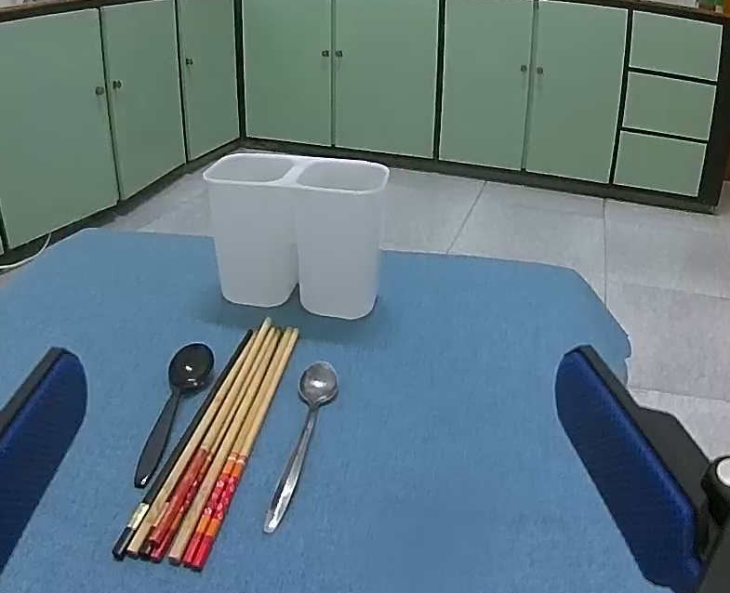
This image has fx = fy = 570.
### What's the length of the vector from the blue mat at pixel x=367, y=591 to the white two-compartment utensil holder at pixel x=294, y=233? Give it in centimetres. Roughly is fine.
Best guess: 29 centimeters.

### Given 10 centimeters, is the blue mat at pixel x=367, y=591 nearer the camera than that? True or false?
false

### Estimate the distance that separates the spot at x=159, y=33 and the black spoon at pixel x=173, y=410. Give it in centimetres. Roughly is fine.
About 188 centimeters.

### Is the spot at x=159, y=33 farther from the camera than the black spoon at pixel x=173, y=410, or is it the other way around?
The spot at x=159, y=33 is further away.

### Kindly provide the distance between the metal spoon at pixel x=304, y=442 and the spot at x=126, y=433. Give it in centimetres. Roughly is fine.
Looks like 12 centimeters.

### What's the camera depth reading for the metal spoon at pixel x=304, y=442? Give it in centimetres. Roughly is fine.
The camera is 37 centimeters from the metal spoon at pixel x=304, y=442.

